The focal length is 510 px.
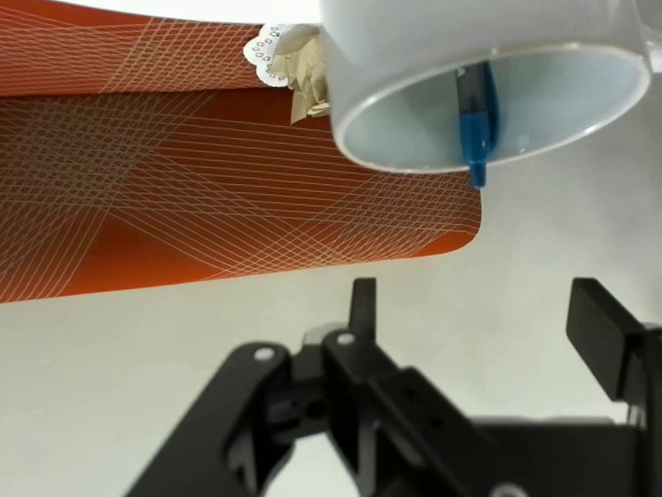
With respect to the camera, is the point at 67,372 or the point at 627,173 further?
the point at 627,173

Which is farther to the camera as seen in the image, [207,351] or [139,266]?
[207,351]

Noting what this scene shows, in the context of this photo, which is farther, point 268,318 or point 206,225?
point 268,318

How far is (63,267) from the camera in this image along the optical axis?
0.93 meters

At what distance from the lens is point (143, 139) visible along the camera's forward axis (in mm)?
943

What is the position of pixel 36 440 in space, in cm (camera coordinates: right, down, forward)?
(-58.4, 38.5, 107.4)

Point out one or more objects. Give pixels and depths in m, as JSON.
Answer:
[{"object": "white mug", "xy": [458, 34], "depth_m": 0.112}, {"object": "pen", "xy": [476, 130], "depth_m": 0.179}]

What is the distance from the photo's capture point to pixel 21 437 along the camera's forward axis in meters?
1.07

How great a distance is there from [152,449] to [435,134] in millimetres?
1074

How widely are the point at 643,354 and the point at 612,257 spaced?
1230 millimetres

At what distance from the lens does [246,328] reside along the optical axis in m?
1.11

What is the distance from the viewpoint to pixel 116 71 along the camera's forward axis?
0.86 m

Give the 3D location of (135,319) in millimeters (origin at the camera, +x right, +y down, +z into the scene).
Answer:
(-406, 150, 1105)

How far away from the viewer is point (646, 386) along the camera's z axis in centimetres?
9.3

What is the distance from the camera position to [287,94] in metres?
0.98

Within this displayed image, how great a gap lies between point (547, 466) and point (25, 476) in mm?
1246

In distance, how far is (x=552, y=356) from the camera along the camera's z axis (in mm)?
1135

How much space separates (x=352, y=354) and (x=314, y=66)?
0.74 m
